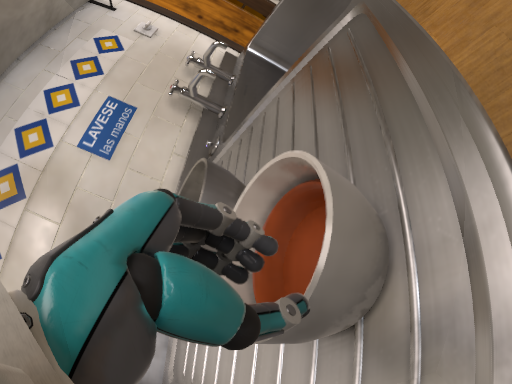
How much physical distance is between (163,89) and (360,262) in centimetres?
83.3

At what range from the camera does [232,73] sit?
98.4 cm

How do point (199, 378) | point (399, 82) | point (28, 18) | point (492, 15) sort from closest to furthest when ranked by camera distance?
1. point (399, 82)
2. point (199, 378)
3. point (28, 18)
4. point (492, 15)

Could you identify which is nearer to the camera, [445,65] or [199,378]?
[445,65]

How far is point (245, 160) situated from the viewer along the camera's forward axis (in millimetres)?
480

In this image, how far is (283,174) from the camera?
22.2cm

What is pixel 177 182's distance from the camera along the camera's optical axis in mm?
688

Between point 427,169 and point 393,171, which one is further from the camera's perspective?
point 393,171

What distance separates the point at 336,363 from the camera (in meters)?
0.163

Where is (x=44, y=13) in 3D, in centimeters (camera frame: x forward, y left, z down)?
(52.7, 68.5, -57.8)

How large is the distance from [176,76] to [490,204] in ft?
3.069

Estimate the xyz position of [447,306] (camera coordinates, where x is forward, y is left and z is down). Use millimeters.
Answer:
(114, -109, 65)

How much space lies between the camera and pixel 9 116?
0.469m

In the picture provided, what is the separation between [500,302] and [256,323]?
123 mm

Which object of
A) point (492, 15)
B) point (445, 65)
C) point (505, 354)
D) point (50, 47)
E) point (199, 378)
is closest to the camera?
point (505, 354)

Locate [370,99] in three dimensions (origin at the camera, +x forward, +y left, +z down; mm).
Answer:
(239, -115, -93)

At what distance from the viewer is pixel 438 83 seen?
0.161m

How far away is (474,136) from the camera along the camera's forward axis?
0.125m

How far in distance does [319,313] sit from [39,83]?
0.871 meters

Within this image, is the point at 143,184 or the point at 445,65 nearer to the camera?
the point at 445,65

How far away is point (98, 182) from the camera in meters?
0.566

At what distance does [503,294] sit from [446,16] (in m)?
1.854

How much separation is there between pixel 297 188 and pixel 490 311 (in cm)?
17.0
